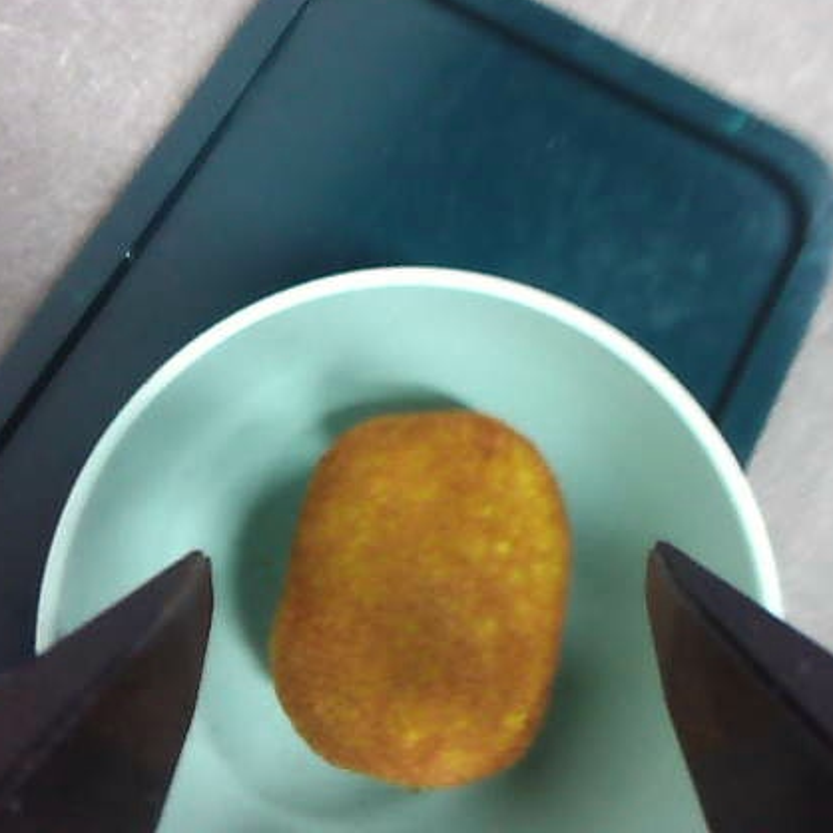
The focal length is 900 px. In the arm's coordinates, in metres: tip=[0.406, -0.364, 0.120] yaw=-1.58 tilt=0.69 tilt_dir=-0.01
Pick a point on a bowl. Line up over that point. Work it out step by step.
Bowl: at (204, 463)
Spot straight below the gripper: (441, 598)
Error right in the picture ≈ -0.048 m
Error up in the picture ≈ 0.028 m
Picture right, in the arm's axes = (cos(yaw), sin(yaw)) = (cos(-1.58), sin(-1.58)) = (-0.009, -1.000)
Picture up, in the arm's axes = (-sin(yaw), cos(yaw)) = (1.000, -0.009)
Move = error right × picture right + error up × picture up = -0.048 × (-0.009, -1.000) + 0.028 × (1.000, -0.009) = (0.028, 0.048) m
Goal = tip + move = (0.406, -0.364) + (0.028, 0.048) = (0.434, -0.316) m
Distance to move = √(0.028² + 0.048²) = 0.056 m
Lined up to begin with (within 0.02 m)? 0.056 ≥ 0.02, so no
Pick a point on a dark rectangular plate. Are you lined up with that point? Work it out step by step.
Dark rectangular plate: at (399, 114)
Spot straight below the gripper: (441, 598)
Error right in the picture ≈ -0.010 m
Error up in the picture ≈ 0.126 m
Picture right, in the arm's axes = (cos(yaw), sin(yaw)) = (cos(-1.58), sin(-1.58)) = (-0.009, -1.000)
Picture up, in the arm's axes = (-sin(yaw), cos(yaw)) = (1.000, -0.009)
Move = error right × picture right + error up × picture up = -0.010 × (-0.009, -1.000) + 0.126 × (1.000, -0.009) = (0.126, 0.009) m
Goal = tip + move = (0.406, -0.364) + (0.126, 0.009) = (0.532, -0.355) m
Distance to move = √(0.126² + 0.009²) = 0.126 m
Lined up (within 0.02 m)? 0.126 ≥ 0.02, so no
